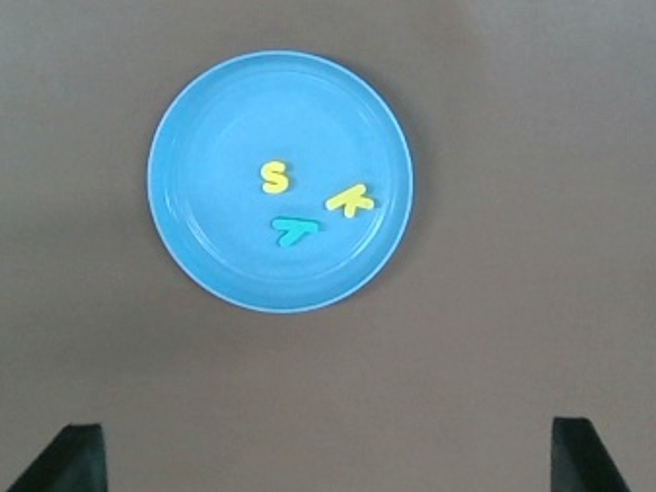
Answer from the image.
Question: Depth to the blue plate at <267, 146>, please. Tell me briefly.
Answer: The distance between the lens and the blue plate at <267, 146> is 57.6 centimetres.

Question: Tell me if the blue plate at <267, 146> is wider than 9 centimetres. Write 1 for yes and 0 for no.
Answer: 1

